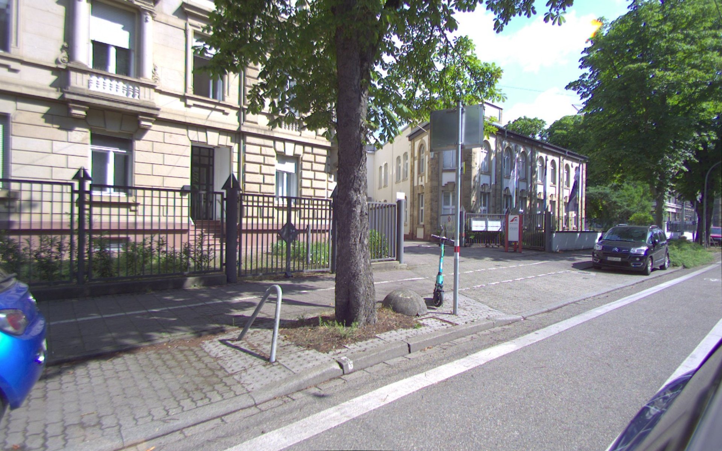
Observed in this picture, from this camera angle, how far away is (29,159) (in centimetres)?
1056

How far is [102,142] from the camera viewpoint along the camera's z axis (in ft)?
39.2

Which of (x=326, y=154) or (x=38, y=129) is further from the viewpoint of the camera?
(x=326, y=154)

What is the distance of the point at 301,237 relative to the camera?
9541mm

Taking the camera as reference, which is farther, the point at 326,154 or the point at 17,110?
the point at 326,154

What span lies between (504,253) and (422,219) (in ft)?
37.5

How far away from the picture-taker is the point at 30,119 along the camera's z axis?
10.6 meters

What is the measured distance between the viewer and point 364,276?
9646mm

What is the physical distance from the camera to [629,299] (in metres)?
8.05

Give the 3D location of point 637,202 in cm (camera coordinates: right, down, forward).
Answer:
(3614, -234, 4791)

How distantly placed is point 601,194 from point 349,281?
4179cm

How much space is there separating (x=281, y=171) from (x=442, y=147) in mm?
10801

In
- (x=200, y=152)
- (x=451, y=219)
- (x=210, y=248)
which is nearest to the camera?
(x=210, y=248)

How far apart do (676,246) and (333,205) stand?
637 inches

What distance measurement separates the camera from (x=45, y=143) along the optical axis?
10786mm

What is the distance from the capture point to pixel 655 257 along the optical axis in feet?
42.1

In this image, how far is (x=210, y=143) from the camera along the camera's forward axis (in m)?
13.8

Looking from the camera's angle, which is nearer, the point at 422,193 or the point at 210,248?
the point at 210,248

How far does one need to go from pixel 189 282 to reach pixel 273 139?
8.80 m

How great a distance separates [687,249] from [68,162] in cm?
2463

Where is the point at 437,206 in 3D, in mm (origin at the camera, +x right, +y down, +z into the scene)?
(5482, -977, 25264)

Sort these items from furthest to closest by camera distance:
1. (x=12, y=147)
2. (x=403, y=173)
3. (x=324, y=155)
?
(x=403, y=173) → (x=324, y=155) → (x=12, y=147)

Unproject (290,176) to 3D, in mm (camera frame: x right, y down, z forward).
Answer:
(-2931, -1928, 16600)
